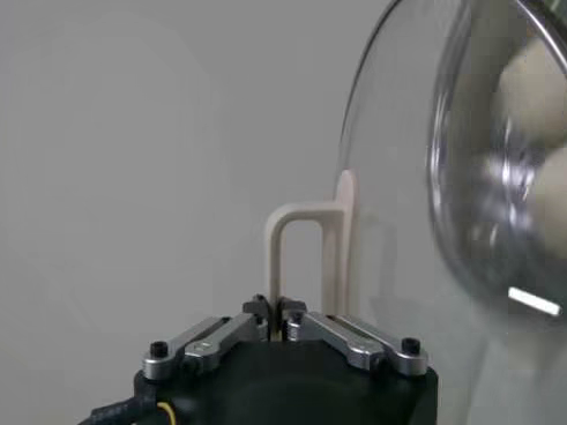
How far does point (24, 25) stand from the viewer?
0.487 m

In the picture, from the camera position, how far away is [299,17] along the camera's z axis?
19.11 inches

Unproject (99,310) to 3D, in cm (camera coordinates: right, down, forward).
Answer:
(-29.5, 15.7, 58.3)

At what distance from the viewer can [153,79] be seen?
19.73 inches

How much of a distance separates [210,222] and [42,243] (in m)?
0.269

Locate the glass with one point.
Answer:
(482, 207)

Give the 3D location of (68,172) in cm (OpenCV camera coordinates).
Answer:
(-31.6, -5.8, 53.2)

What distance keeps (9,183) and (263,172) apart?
382mm

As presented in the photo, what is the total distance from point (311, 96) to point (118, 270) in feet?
1.265

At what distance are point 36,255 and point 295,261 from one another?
1.321 feet

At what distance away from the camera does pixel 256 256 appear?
565 millimetres

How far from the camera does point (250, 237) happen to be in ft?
1.832

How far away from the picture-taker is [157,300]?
581 mm

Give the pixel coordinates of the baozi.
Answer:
[556, 80]

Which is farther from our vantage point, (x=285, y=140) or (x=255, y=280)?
(x=255, y=280)

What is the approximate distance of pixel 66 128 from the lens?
1.698 feet

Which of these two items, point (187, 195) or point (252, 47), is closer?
point (252, 47)

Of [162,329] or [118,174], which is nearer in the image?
[118,174]

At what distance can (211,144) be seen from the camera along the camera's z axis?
20.58 inches
